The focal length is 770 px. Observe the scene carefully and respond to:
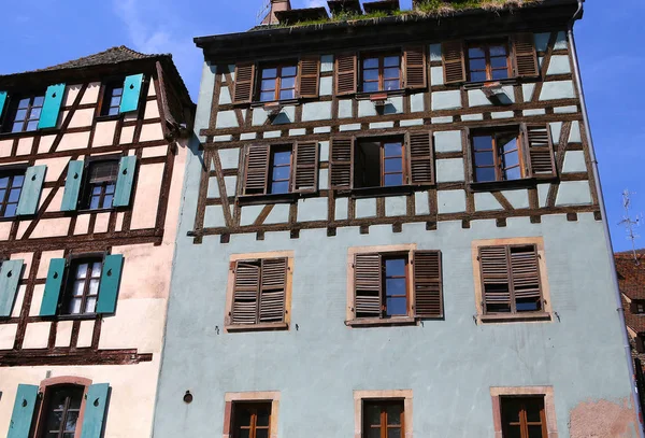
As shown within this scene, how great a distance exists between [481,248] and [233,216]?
4.83m

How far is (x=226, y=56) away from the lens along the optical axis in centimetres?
1727

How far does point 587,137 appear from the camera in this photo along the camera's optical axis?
14.5m

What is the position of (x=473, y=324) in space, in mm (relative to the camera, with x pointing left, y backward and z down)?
(-2578, -13086, 1798)

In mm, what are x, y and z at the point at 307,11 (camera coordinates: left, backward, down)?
(330, -17422, -4715)

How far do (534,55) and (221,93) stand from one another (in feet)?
21.9

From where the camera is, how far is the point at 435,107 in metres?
15.5

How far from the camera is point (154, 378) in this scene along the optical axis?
13.9m

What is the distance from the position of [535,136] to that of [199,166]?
22.2 feet

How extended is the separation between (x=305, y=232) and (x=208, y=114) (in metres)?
3.87

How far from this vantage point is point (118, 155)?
654 inches

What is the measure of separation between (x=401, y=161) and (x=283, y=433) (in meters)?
5.70

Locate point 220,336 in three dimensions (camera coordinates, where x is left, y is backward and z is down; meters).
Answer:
(1.85, -13.94, 2.13)

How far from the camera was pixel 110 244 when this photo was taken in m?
15.5

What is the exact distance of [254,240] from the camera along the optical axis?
14742mm

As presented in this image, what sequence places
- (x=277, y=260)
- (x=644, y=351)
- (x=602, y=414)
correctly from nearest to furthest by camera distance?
(x=602, y=414), (x=277, y=260), (x=644, y=351)

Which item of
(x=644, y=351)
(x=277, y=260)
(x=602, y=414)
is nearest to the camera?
(x=602, y=414)

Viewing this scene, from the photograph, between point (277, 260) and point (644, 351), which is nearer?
point (277, 260)

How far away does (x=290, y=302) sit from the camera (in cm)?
1395

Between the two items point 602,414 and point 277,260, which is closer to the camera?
point 602,414

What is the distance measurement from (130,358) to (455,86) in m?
8.33

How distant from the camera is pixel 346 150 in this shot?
604 inches

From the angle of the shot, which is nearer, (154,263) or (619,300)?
(619,300)
